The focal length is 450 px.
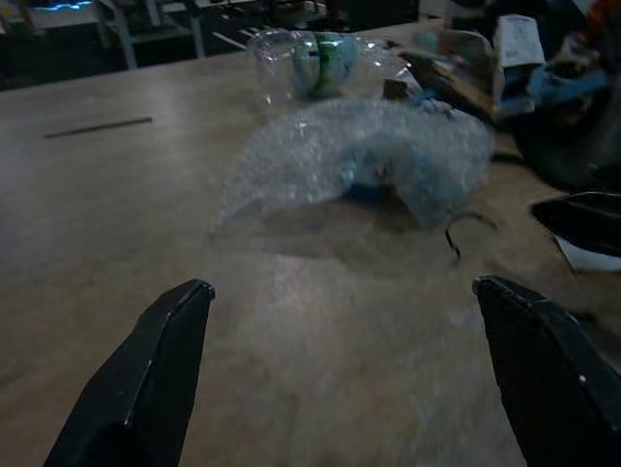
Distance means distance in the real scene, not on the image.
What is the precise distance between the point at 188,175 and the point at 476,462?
0.235m

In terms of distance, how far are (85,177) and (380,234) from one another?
0.685 feet

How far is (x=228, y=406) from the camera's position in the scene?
0.160 metres

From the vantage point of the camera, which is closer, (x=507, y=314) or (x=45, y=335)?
(x=507, y=314)

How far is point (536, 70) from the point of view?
0.328 meters

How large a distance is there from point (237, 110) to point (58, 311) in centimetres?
24.3

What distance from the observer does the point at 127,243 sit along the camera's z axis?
0.242 metres

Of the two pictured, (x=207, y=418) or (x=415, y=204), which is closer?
(x=207, y=418)

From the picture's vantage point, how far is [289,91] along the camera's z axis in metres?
0.414

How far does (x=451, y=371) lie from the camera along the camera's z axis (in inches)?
6.64

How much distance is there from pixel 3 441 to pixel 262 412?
0.089 m

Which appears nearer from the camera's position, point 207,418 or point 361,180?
point 207,418

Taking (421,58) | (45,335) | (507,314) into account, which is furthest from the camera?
(421,58)

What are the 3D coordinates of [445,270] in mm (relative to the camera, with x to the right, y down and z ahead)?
(65, 18, 215)

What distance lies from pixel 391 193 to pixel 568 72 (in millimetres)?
180

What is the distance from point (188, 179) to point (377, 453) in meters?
0.210

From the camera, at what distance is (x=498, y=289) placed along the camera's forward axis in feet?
0.323

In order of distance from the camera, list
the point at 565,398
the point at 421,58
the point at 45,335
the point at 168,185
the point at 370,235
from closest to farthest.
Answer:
the point at 565,398 < the point at 45,335 < the point at 370,235 < the point at 168,185 < the point at 421,58

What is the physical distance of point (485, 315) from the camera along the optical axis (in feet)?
0.341

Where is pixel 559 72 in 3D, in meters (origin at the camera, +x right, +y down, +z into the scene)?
(0.181, -0.117, 0.323)

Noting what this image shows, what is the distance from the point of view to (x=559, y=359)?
74 millimetres

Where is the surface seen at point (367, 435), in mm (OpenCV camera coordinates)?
(19, 68, 150)

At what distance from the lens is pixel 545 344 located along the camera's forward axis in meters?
0.079
